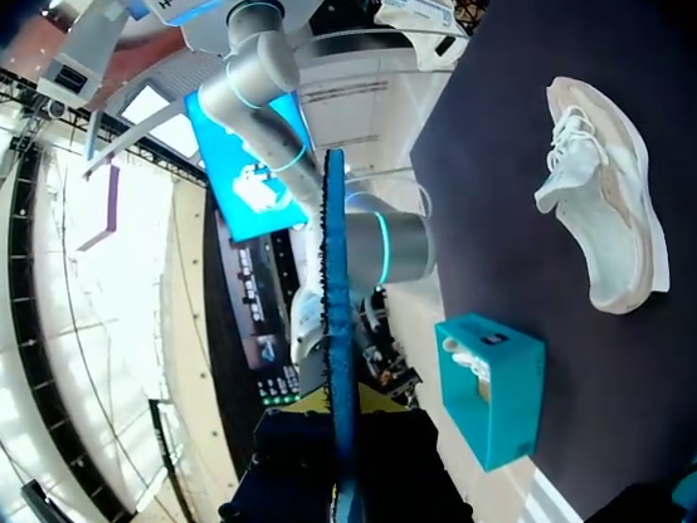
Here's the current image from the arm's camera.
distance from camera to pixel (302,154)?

Roughly 0.49 metres.

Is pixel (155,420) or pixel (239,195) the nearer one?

Pixel (239,195).

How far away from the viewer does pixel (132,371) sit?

Roughly 3.63 metres.

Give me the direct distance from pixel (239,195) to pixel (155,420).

Roughly 5.43 metres.

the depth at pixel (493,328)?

Roughly 0.57 metres.

